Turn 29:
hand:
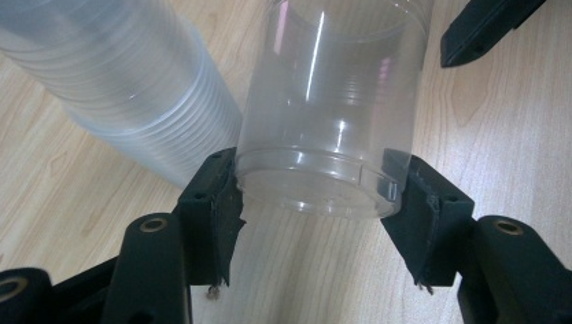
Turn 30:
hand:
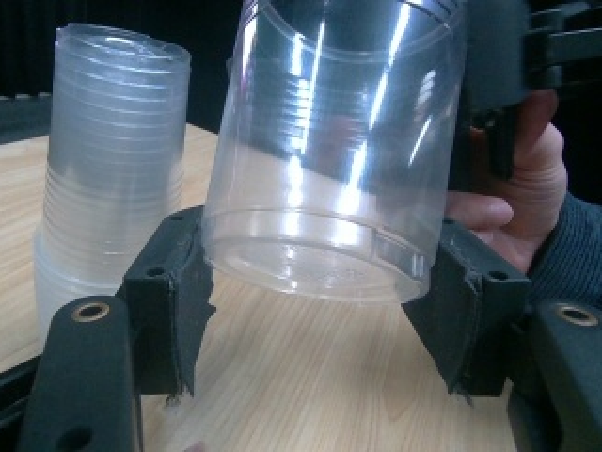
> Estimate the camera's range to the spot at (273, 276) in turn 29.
Roughly 0.182 m.
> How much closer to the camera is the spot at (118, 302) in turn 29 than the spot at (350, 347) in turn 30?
0.262 m.
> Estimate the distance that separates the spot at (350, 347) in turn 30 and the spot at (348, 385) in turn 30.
Roughly 0.037 m.
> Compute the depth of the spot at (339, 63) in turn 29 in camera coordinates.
Roughly 0.079 m.
